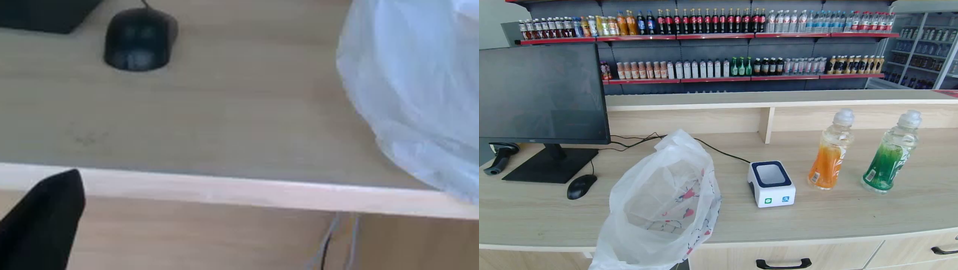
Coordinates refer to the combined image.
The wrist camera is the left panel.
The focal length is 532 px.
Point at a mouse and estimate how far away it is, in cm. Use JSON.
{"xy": [140, 41], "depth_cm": 39.0}
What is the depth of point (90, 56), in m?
0.40
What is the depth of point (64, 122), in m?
0.31
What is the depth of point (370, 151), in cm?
31.7
